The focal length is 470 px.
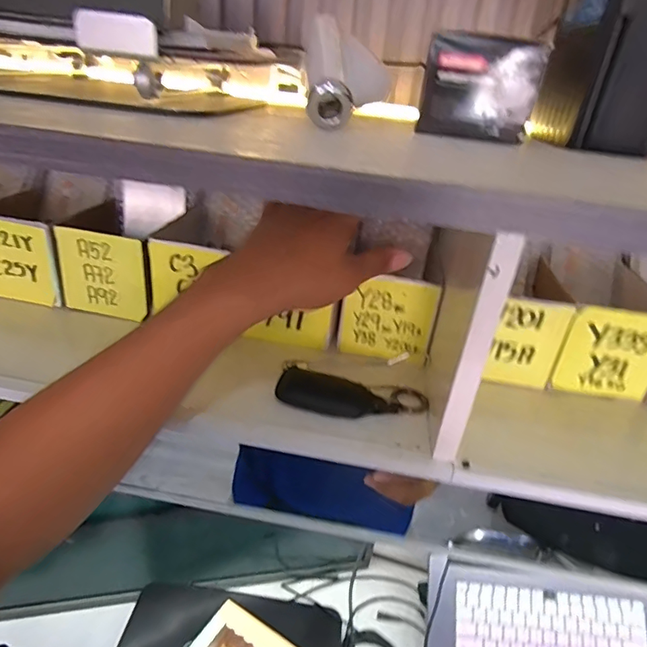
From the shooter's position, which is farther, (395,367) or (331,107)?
(395,367)

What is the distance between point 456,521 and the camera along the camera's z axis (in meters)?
1.86

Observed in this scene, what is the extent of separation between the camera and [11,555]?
28.8 cm

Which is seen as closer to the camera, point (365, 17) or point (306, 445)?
point (306, 445)

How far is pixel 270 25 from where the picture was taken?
55.5cm

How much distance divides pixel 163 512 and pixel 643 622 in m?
0.71

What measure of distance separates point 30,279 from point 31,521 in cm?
29.9

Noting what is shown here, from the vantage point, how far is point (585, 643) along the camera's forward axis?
2.210 feet

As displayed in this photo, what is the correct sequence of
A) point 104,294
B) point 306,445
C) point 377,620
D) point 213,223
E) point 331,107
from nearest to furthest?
point 331,107 < point 306,445 < point 104,294 < point 213,223 < point 377,620

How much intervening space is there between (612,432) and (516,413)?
0.317 ft

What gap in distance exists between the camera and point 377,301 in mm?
462

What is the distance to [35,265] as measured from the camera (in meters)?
0.49

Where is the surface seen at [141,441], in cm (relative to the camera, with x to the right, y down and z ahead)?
(-12.4, 8.1, 32.5)

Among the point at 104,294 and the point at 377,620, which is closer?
the point at 104,294

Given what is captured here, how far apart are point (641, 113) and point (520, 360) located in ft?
0.73

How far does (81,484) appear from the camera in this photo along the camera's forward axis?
302mm

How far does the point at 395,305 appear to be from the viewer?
460 mm

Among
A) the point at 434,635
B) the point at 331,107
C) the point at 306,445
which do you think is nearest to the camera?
the point at 331,107

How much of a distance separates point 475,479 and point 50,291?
0.46 m

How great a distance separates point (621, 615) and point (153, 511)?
691mm

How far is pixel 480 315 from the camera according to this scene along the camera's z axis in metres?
0.31

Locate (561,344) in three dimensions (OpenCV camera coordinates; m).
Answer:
(0.225, 0.020, 0.448)

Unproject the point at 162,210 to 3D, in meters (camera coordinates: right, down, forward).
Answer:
(-0.195, -0.137, 0.576)
